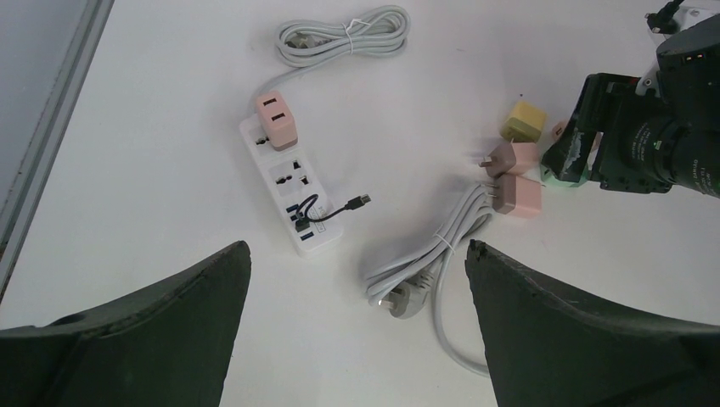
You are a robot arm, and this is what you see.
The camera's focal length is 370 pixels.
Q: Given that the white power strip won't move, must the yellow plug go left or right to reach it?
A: left
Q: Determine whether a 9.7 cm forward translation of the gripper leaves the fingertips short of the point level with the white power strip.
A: yes
